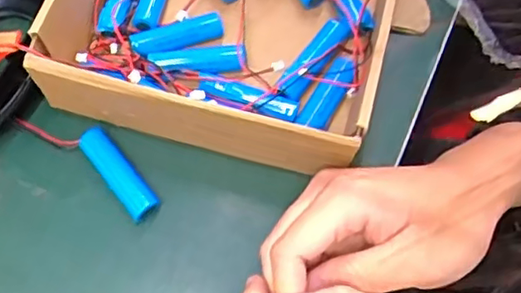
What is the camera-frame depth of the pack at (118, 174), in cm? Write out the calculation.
Edges: (86, 131), (148, 213)
Actual span across the view: about 6.6 cm
Span in pixels = sqrt((148 - 86)^2 + (213 - 131)^2) = 103 px
Focal length: about 580 px
Depth = focal length * actual span / span in pixels = 580 * 6.6 / 103 = 37.2 cm
